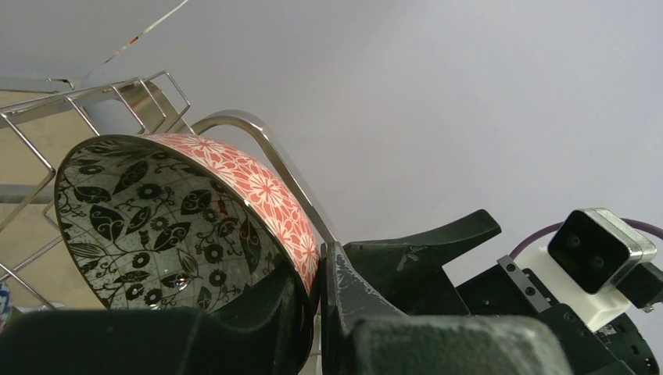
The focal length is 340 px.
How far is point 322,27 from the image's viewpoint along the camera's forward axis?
1.818 ft

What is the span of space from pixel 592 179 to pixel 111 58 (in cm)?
87.1

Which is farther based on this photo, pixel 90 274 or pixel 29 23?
pixel 29 23

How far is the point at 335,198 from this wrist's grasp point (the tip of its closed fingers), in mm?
464

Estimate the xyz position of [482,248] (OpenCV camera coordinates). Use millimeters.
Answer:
(252, 99, 577)

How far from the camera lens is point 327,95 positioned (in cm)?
57.6

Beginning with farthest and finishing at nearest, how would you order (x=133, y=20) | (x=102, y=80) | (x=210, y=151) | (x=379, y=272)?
(x=102, y=80)
(x=133, y=20)
(x=379, y=272)
(x=210, y=151)

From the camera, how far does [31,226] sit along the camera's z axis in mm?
459

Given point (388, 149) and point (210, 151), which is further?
point (388, 149)

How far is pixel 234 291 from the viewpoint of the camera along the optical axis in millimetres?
173

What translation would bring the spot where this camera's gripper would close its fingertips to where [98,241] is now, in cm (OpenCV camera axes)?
(-10.4, -0.1, 0.8)

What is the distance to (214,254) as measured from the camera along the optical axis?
174 mm

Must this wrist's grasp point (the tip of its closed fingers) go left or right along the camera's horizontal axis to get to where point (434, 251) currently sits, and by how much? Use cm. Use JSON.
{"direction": "right", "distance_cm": 7.4}

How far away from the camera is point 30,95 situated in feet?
1.765

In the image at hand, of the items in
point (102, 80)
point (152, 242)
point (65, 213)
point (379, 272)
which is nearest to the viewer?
point (65, 213)

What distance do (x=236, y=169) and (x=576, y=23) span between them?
0.596 meters

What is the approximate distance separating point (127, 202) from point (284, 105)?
0.462 metres

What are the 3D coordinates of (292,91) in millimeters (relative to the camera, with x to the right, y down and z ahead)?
(-76, -174, 584)

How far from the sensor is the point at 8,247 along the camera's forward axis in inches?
16.80

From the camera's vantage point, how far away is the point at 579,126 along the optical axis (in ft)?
1.689

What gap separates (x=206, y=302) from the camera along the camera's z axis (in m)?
0.173

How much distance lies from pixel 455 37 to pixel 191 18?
0.452 m

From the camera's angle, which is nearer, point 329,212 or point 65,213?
point 65,213

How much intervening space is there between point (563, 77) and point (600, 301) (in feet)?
1.409

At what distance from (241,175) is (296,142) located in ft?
1.645

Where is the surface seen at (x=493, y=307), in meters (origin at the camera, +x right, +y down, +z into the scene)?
(0.111, 0.082, 0.235)

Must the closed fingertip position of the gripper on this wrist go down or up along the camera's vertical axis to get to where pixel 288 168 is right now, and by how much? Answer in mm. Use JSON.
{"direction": "up", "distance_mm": 42}
